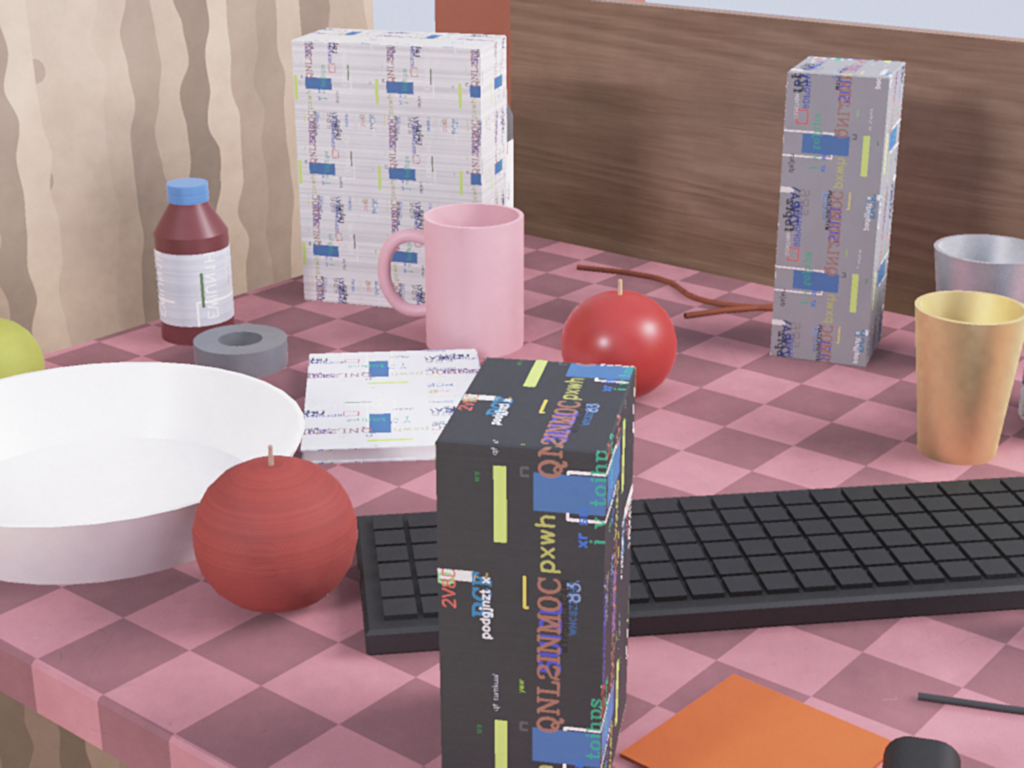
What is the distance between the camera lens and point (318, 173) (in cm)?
122.4

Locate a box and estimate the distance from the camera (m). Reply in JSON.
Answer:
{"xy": [535, 564], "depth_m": 0.584}

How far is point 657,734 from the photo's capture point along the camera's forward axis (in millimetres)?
679

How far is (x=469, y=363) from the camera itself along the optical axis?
1.098 metres

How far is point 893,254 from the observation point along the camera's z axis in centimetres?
130.6

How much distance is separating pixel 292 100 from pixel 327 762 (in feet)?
2.991

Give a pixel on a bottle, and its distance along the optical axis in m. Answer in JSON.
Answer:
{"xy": [192, 264], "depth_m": 1.141}

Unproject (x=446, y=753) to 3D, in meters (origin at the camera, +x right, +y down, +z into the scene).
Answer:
(-0.026, 0.148, 0.621)

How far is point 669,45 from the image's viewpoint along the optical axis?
4.553 ft

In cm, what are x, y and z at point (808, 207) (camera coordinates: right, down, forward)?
(20.8, -12.4, 109.3)

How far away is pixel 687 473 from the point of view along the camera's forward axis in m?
0.944

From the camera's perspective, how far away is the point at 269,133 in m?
1.445

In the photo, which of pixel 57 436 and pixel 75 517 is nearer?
pixel 75 517

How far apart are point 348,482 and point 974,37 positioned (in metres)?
0.628

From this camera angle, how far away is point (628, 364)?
101.8cm

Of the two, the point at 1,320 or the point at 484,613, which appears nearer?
the point at 484,613

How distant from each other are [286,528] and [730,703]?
22.4 cm

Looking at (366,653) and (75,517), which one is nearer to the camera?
(366,653)

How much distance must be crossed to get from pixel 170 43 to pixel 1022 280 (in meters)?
0.730
